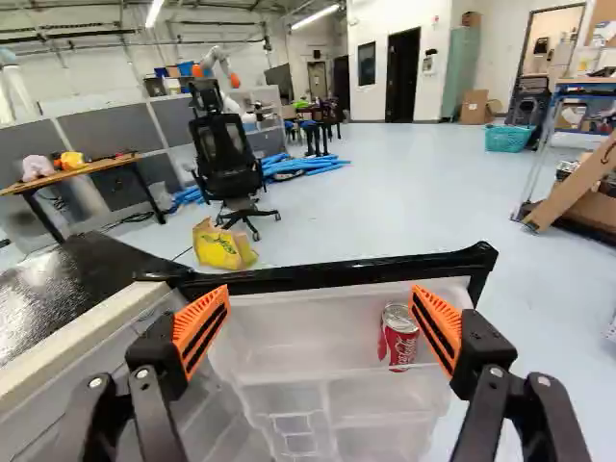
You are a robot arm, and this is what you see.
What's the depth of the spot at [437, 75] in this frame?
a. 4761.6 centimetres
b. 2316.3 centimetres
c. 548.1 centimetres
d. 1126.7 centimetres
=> c
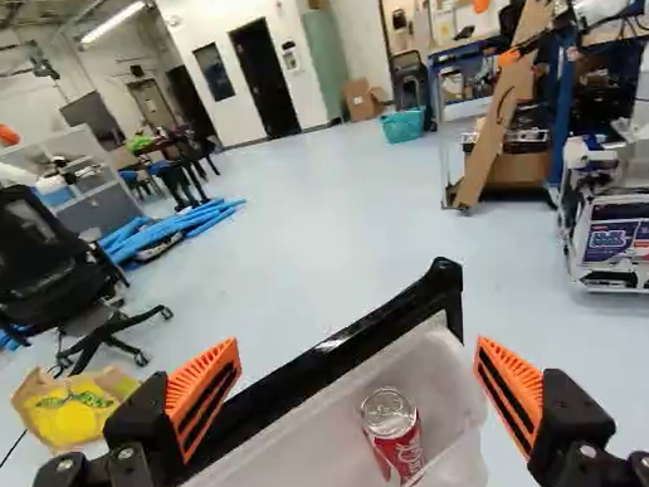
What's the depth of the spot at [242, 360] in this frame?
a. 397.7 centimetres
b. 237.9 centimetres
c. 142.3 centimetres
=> c
